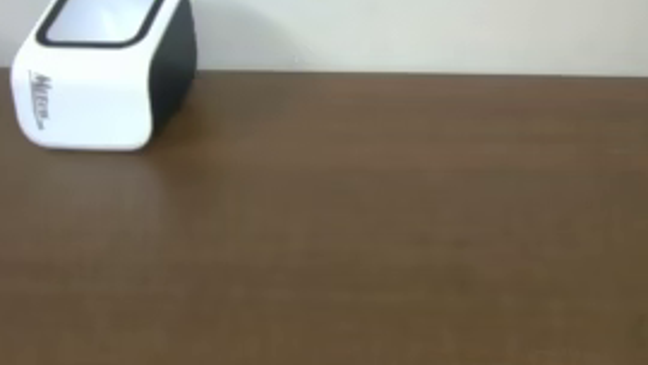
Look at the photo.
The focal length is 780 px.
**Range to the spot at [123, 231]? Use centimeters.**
46.7

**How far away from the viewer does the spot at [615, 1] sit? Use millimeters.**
573

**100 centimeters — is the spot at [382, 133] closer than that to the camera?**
yes

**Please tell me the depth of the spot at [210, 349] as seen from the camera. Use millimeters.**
373

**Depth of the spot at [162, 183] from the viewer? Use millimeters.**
509

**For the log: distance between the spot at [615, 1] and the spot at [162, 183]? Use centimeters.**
35.7

